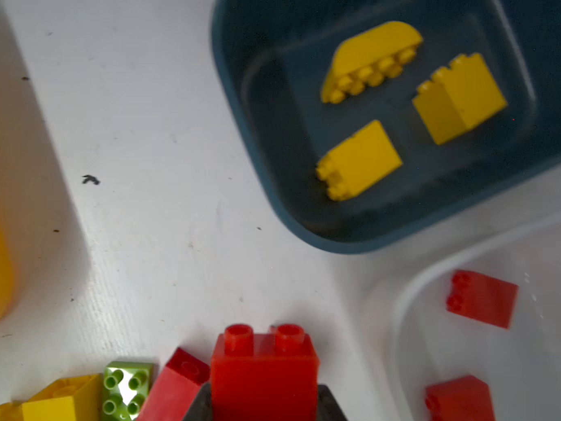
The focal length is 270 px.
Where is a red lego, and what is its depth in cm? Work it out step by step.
Pixel: (262, 367)
Opposite edges: (211, 401), (317, 402)
Span in pixels = sqrt((317 - 211)**2 + (402 - 401)**2) = 106 px
Actual span ~ 3.1 cm
Depth = focal length * actual span / span in pixels = 270 * 3.1 / 106 = 7.9 cm
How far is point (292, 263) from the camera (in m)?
0.212
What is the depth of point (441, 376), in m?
0.214
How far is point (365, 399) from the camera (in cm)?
21.3
